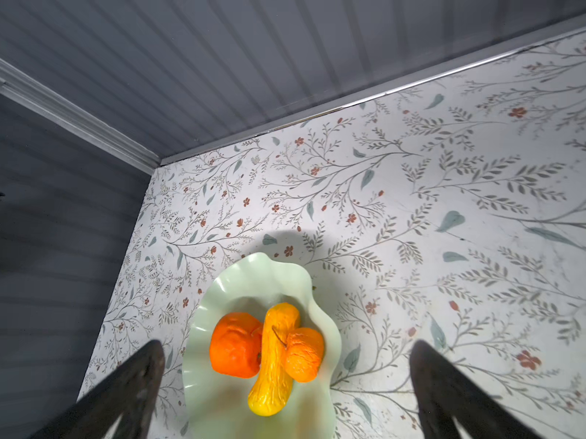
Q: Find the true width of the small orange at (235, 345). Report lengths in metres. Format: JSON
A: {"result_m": 0.063}
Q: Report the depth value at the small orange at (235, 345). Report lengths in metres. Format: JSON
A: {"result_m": 0.303}
